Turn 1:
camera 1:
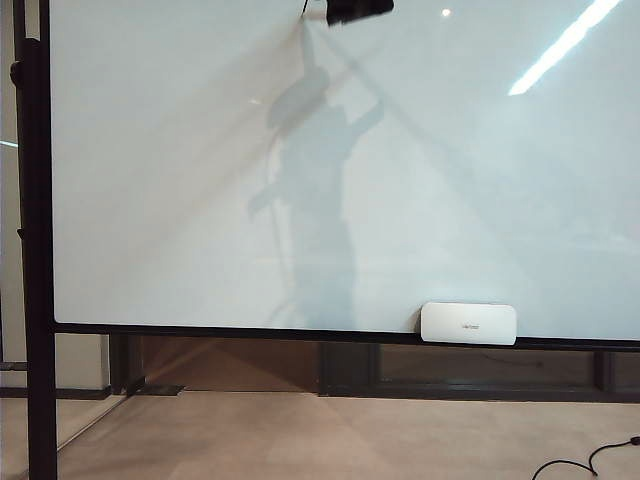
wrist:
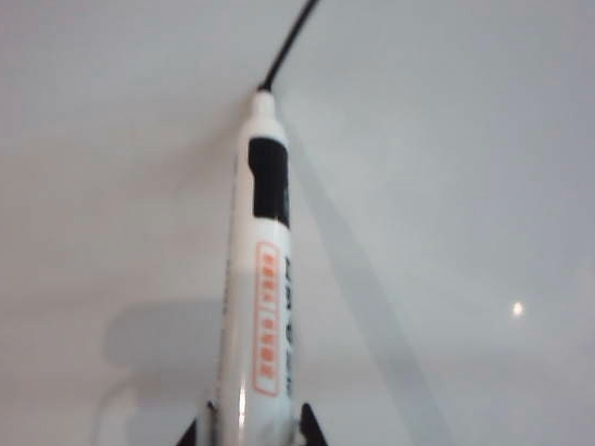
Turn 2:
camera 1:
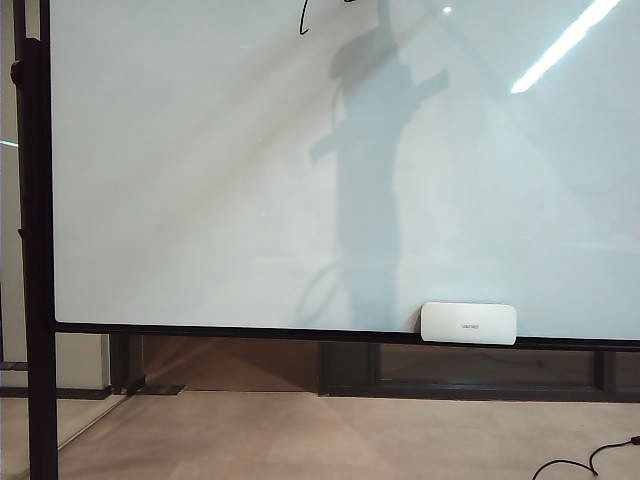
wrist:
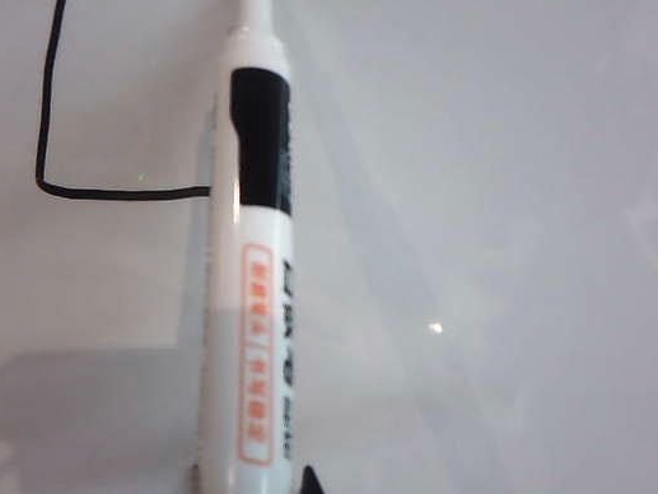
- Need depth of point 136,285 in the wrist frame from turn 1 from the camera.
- 205 millimetres
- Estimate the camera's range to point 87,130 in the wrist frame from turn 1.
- 189 millimetres
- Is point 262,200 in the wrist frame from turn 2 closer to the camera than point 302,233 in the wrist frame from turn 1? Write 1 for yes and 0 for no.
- 1
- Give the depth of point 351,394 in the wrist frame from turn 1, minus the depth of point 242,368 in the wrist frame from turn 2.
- 94 millimetres
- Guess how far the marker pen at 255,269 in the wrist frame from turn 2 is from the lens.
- 94 millimetres
